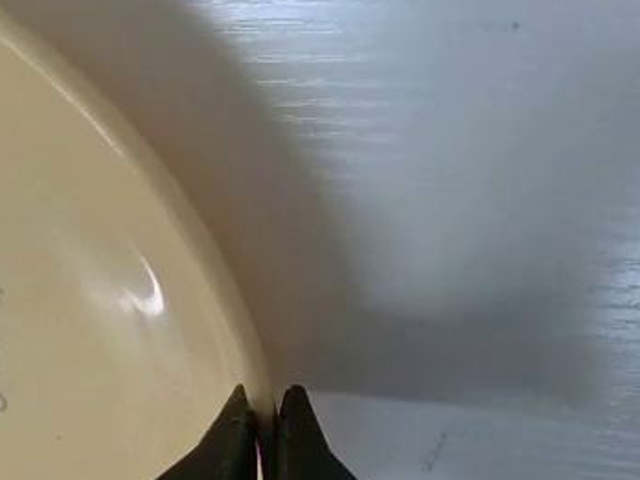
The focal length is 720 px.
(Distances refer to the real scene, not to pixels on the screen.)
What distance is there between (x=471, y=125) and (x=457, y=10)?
0.018 m

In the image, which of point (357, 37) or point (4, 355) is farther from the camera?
point (4, 355)

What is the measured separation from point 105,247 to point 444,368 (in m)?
0.070

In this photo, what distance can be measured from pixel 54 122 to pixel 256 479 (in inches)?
3.16

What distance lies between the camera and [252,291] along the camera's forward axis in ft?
0.469

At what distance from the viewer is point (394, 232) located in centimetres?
12.9

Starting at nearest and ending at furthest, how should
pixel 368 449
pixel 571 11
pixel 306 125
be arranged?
pixel 571 11 < pixel 306 125 < pixel 368 449

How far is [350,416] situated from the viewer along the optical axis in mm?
149

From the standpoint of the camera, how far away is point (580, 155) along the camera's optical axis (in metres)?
0.113

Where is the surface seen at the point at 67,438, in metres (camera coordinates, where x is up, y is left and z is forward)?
(-0.048, 0.061, 0.170)

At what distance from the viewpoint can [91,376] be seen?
0.521 ft

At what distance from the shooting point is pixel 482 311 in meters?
0.129

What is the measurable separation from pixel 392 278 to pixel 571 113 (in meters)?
0.042

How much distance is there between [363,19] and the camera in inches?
4.57

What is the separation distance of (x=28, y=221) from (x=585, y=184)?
0.106 meters

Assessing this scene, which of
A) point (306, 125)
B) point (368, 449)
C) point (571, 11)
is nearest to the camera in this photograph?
point (571, 11)

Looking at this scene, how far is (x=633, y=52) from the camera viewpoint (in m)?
0.106

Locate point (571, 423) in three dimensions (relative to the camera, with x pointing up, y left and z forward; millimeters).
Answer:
(-34, -47, 133)

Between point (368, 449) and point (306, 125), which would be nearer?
point (306, 125)

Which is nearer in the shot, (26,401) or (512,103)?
(512,103)

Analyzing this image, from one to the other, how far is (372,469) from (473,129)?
0.077 meters

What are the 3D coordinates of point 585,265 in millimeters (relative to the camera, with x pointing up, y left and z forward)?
(-4, -44, 120)

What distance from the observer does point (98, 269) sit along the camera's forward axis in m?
0.146
